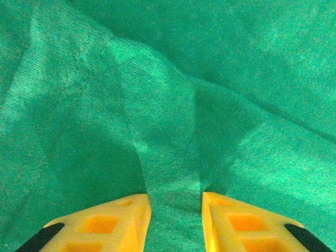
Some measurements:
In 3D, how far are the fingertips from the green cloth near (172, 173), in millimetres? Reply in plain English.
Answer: The distance from the fingertips to the green cloth near (172, 173) is 17 millimetres.
